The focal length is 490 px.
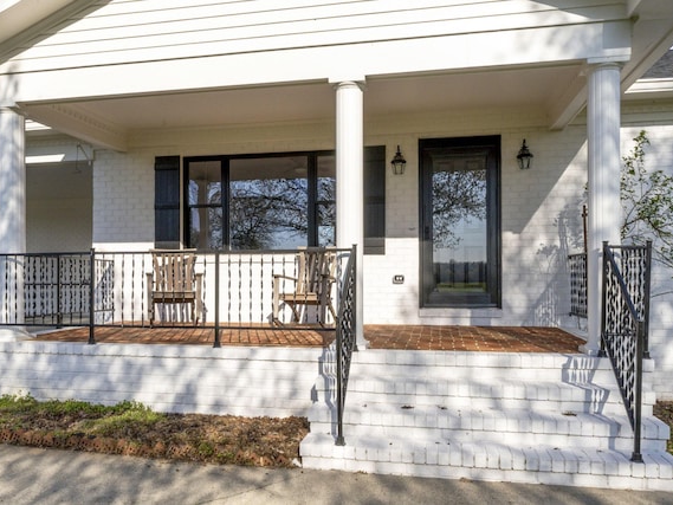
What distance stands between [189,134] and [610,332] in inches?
209

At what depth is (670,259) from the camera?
17.3 feet

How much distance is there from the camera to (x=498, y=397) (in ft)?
11.5

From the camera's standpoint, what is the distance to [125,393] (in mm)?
4348

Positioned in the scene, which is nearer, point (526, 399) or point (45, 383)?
point (526, 399)

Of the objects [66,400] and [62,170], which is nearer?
[66,400]

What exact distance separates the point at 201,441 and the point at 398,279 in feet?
9.96

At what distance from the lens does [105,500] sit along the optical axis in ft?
9.19

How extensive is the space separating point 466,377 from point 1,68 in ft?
17.2

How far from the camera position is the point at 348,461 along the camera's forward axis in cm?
312

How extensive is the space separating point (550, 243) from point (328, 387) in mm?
3340

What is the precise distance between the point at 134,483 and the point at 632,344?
131 inches

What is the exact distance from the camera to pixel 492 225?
569cm

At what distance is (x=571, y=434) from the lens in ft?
10.3

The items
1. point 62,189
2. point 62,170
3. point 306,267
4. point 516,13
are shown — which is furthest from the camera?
point 62,189

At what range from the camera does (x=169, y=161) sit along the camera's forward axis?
6408mm

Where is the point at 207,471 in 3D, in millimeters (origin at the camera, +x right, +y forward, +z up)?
(-822, 3134, -1399)

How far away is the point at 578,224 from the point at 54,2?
19.0 ft

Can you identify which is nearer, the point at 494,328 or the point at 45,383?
the point at 45,383

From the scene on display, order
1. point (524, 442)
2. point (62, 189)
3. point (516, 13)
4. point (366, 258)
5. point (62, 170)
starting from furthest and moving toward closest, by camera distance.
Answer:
point (62, 189)
point (62, 170)
point (366, 258)
point (516, 13)
point (524, 442)

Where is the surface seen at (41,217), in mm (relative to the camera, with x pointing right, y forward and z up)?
(-6483, 10908, 783)

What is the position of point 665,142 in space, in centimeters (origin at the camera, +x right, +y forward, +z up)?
(370, 537, 124)

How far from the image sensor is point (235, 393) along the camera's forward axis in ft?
13.6
